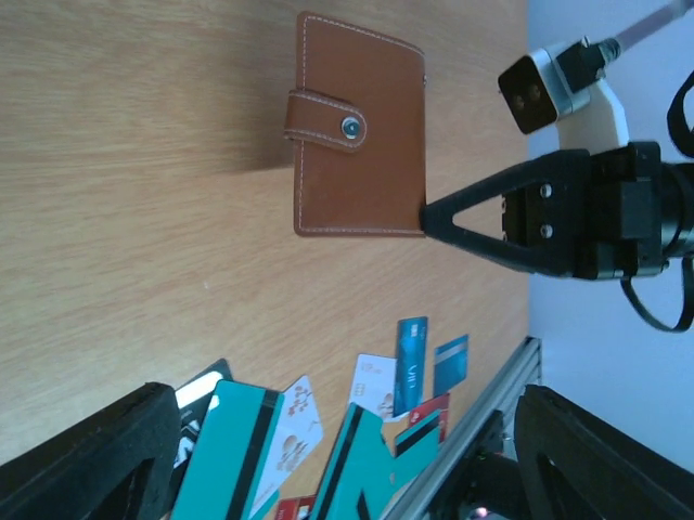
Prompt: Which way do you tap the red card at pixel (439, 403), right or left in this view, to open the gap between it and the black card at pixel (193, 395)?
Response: right

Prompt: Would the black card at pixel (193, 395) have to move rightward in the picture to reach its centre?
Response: yes

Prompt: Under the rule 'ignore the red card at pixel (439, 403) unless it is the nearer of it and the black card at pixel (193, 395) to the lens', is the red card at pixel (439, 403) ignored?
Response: yes

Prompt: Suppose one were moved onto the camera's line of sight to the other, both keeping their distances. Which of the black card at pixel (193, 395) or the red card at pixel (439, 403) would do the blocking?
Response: the black card

